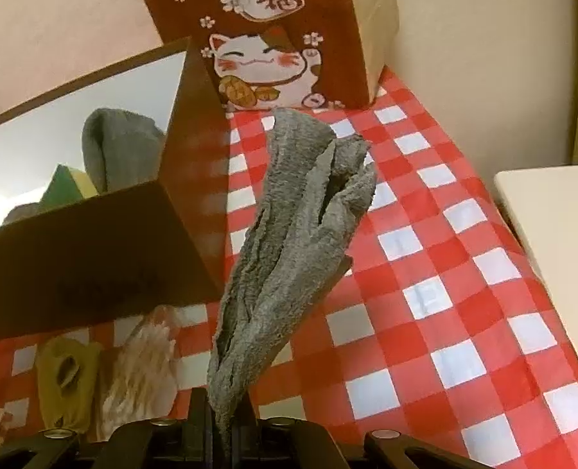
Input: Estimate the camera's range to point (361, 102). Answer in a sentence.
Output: Measured from the camera, point (361, 102) is 0.473 m away.
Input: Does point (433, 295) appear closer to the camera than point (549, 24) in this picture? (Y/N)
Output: Y
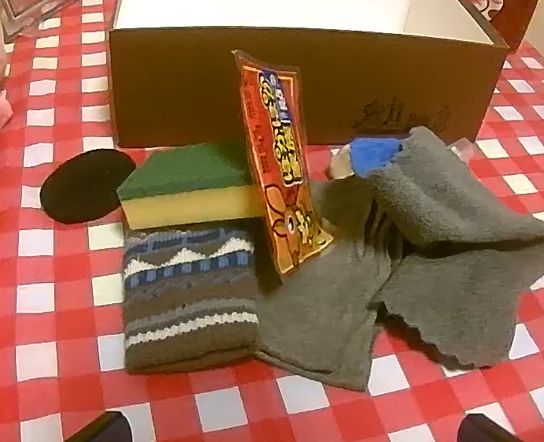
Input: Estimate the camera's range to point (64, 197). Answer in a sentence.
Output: Measured from the camera, point (64, 197) is 0.455 m away.
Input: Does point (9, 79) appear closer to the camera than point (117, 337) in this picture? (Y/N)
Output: N
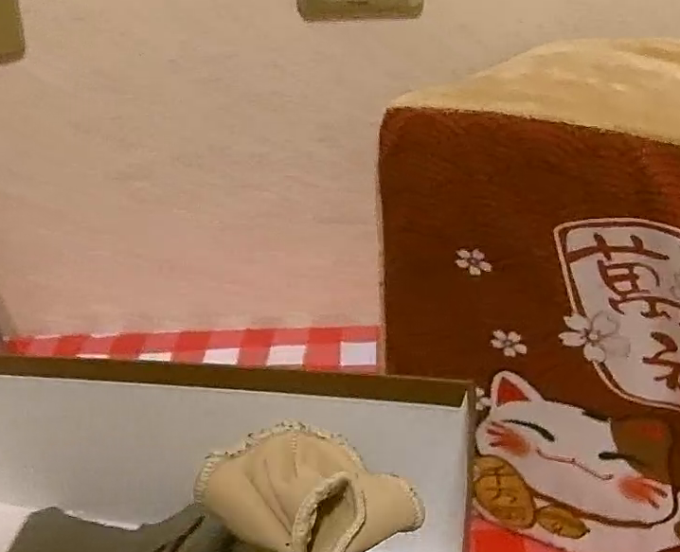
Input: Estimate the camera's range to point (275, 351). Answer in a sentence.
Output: Measured from the camera, point (275, 351) is 0.533 m away.
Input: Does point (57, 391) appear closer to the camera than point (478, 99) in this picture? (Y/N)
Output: N
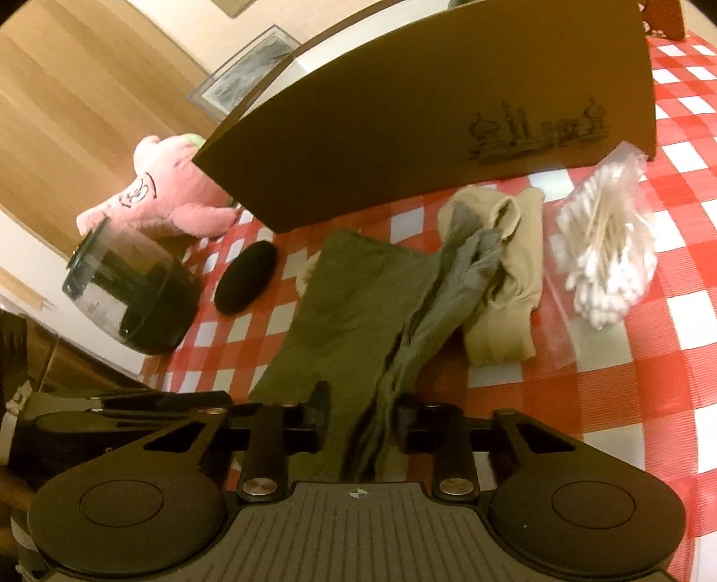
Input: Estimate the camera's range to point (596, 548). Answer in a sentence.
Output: Measured from the camera, point (596, 548) is 0.033 m away.
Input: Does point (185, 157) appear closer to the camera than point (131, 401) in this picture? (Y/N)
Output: N
